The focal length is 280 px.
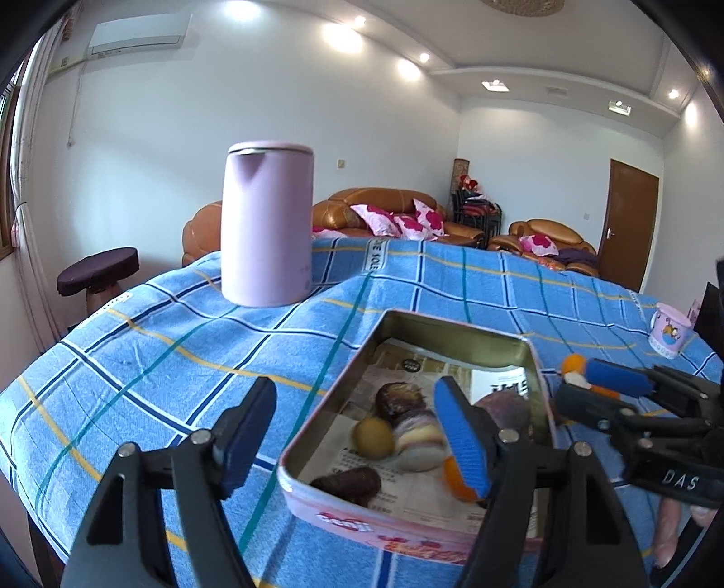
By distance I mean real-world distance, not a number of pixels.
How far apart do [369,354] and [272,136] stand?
94.89 inches

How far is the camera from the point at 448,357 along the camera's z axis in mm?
273

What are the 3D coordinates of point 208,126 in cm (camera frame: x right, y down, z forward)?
(-111.9, -140.6, 156.3)

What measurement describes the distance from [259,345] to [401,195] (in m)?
3.10

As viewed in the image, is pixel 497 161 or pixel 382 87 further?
pixel 497 161

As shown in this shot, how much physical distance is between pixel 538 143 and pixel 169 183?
4.66m

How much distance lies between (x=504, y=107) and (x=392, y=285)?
189.08 inches

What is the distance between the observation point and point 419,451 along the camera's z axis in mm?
144

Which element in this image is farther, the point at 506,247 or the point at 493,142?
the point at 493,142

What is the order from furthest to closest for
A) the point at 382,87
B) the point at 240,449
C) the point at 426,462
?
the point at 382,87
the point at 426,462
the point at 240,449

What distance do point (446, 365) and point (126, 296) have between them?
405 mm

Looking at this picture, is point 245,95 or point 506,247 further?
point 506,247

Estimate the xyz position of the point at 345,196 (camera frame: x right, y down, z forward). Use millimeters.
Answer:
(-84, -1098, 2538)

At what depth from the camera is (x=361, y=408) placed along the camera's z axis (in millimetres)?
209

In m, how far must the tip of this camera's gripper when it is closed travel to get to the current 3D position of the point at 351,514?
0.06

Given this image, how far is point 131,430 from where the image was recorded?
14.5 centimetres

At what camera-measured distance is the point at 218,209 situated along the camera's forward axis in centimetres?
122.5

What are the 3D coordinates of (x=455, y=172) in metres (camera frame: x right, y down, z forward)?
(1.679, -2.271, 3.975)

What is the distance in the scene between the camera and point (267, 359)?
25.5 centimetres

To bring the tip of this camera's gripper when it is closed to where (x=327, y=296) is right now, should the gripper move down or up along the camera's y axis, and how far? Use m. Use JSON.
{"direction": "up", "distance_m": 0.053}

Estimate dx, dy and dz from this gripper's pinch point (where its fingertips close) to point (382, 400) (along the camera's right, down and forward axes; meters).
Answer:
(0.021, 0.032, 0.067)

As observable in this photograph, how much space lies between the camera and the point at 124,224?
139.8 cm

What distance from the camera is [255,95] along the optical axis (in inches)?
66.69

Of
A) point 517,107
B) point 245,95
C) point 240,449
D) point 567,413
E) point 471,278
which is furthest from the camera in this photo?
point 517,107

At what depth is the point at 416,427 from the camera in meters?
0.16

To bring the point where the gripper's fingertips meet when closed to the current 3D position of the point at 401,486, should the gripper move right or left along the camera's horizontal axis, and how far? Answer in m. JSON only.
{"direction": "right", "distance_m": 0.030}

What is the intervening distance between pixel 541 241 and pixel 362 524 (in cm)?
371.7
